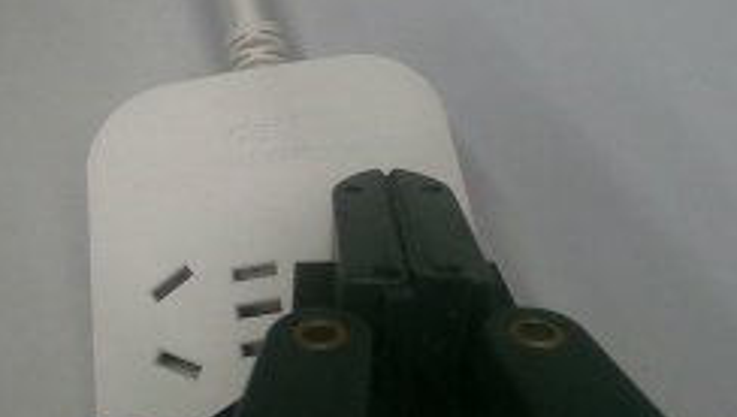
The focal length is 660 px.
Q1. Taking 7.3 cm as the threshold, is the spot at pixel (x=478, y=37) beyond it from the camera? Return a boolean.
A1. True

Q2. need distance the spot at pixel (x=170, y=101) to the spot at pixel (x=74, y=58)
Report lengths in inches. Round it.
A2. 2 in

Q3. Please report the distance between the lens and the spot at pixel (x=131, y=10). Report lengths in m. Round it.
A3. 0.17 m

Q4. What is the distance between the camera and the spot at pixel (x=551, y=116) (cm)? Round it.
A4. 16 cm

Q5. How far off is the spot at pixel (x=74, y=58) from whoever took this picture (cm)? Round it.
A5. 16 cm

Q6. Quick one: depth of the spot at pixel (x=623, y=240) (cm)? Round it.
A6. 15 cm

